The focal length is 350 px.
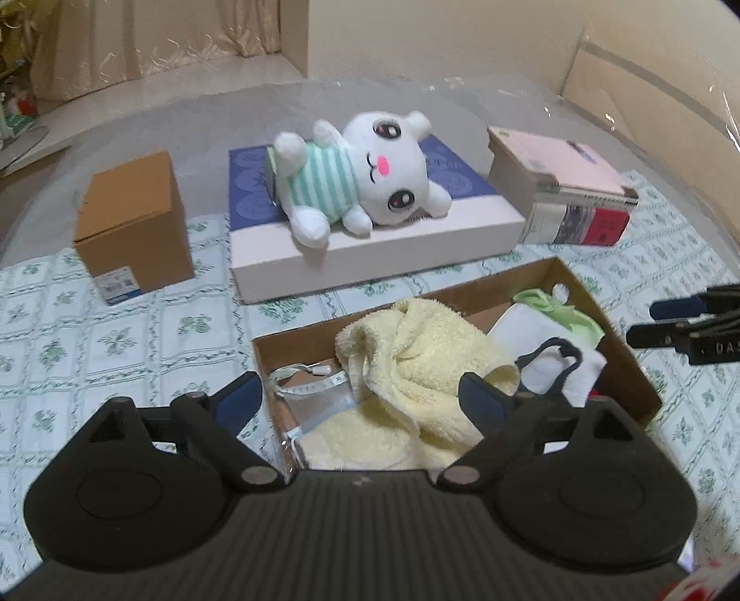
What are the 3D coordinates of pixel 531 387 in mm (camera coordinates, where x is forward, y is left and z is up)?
(251, -140, -78)

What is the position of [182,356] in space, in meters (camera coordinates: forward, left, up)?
(0.310, 0.178, -0.064)

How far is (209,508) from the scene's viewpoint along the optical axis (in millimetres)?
47

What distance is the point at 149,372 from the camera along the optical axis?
293mm

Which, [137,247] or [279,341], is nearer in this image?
[279,341]

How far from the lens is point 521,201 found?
1.472 feet

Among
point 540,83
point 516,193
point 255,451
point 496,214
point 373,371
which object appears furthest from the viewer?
point 540,83

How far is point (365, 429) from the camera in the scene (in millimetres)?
218

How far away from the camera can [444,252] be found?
396 millimetres

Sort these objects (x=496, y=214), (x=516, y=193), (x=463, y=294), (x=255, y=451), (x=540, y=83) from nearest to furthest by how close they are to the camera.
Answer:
(x=255, y=451)
(x=463, y=294)
(x=496, y=214)
(x=516, y=193)
(x=540, y=83)

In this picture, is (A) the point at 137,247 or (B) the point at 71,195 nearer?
(A) the point at 137,247

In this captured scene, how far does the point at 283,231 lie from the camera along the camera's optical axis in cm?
35.3

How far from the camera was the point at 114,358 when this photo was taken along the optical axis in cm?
29.6

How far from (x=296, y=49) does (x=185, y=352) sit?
4.027ft

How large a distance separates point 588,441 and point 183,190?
59.1 cm

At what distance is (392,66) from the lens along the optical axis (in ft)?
3.352

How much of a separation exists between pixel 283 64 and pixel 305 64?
29.6 centimetres

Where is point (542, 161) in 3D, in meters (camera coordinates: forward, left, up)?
(0.435, -0.269, 0.195)

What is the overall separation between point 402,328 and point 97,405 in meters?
0.308

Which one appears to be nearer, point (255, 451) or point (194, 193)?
point (255, 451)

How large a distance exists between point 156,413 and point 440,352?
221mm

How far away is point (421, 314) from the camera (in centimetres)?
27.9

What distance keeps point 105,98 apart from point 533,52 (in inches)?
74.57
